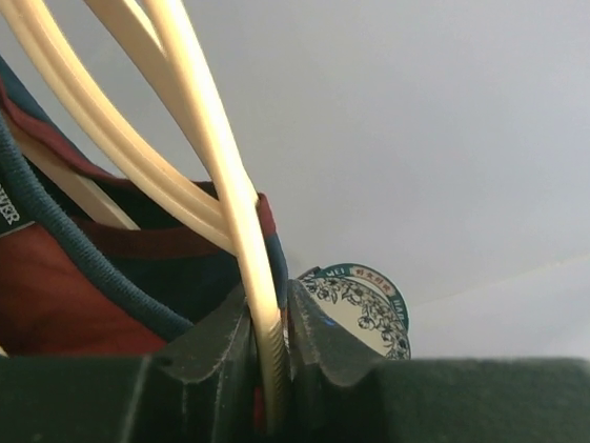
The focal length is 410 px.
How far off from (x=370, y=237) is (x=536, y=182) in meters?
0.28

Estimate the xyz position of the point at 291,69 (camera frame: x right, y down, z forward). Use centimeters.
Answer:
(-0.4, -18.8, 52.1)

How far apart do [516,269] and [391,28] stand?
59.5 cm

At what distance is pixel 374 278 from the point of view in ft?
2.35

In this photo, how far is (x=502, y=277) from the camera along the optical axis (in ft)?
2.87

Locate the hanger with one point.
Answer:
(212,139)

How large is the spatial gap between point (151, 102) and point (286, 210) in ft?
0.94

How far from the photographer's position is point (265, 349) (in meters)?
0.11

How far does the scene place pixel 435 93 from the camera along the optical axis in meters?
0.56

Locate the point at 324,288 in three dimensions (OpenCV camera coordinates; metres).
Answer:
(0.043, 0.099, 0.603)

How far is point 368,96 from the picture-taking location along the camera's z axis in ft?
1.82

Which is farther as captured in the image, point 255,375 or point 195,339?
point 255,375

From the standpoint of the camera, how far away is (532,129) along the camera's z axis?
1.990 ft

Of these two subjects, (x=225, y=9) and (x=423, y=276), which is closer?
(x=225, y=9)

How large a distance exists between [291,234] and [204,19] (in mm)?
406

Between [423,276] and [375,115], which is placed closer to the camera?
[375,115]

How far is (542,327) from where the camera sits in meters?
0.79

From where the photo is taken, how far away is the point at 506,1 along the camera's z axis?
0.47 m
